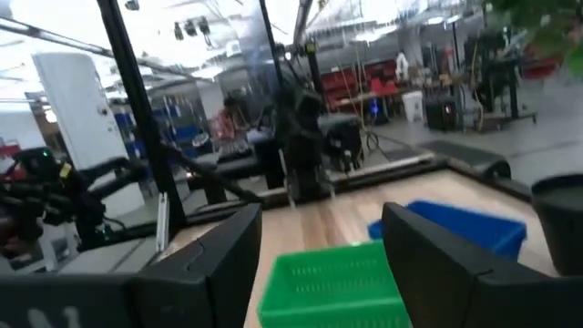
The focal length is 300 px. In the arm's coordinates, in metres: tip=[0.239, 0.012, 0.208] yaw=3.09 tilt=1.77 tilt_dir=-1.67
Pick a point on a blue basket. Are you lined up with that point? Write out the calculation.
Blue basket: pixel (496, 232)
Where the gripper would land if lowered vertically: below the picture
Offset right in the picture ~ 0.208 m
Offset up in the picture ~ 0.237 m
Picture right, in the arm's axes = (cos(yaw), sin(yaw)) = (cos(3.09), sin(3.09)) = (-0.999, 0.052)
Picture up, in the arm's axes = (-sin(yaw), cos(yaw)) = (-0.052, -0.999)
Move = offset right * picture right + offset up * picture up = 0.208 * (-0.999, 0.052) + 0.237 * (-0.052, -0.999) = (-0.220, -0.226) m
New position = tip + move = (0.239, 0.012) + (-0.220, -0.226) = (0.019, -0.214) m
Length of the move = sqrt((-0.220)**2 + (-0.226)**2) = 0.315 m
Lined up (within 0.02 m)? 0.315 >= 0.02, so no
